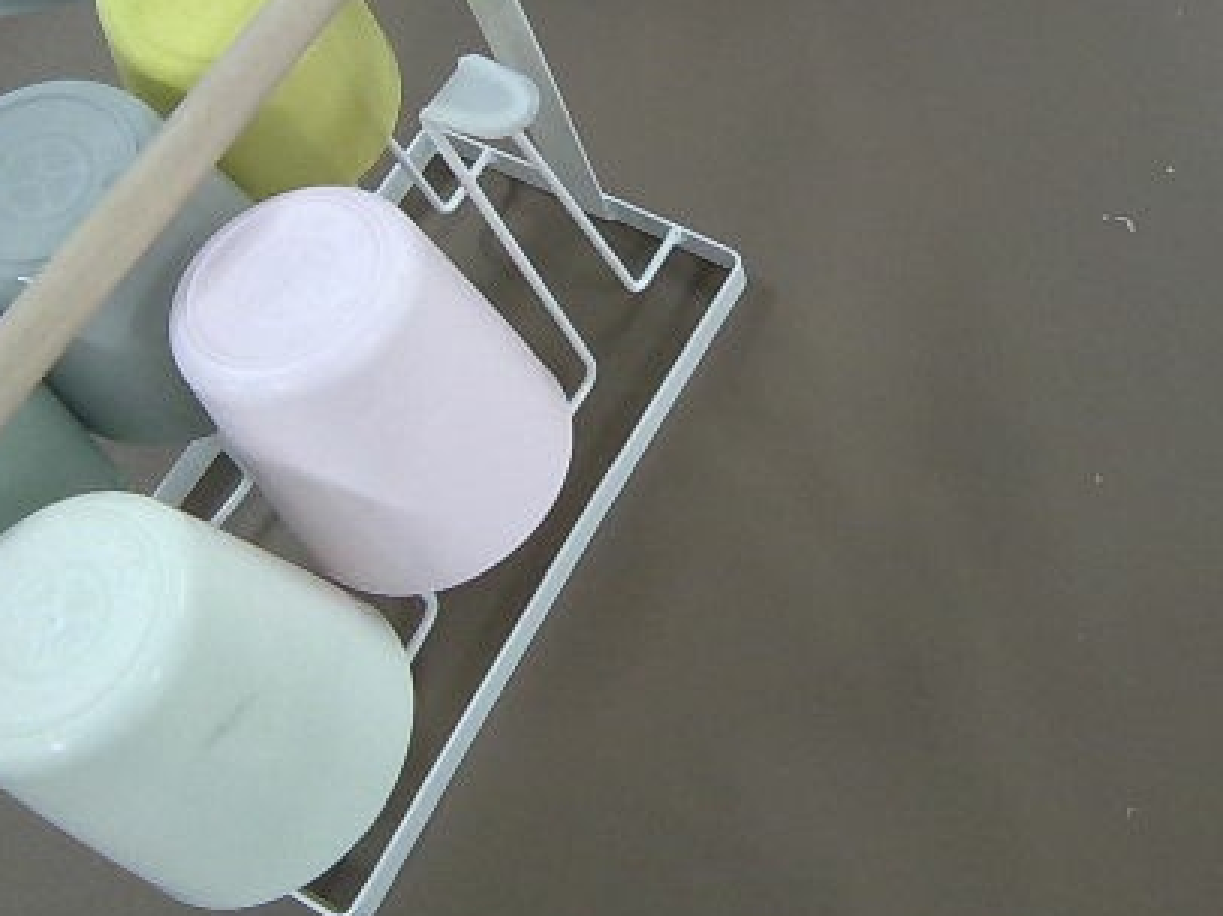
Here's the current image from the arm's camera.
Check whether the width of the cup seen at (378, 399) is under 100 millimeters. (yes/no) Yes
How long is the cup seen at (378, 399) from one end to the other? 100 millimeters
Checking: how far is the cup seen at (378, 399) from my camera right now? 295 millimeters
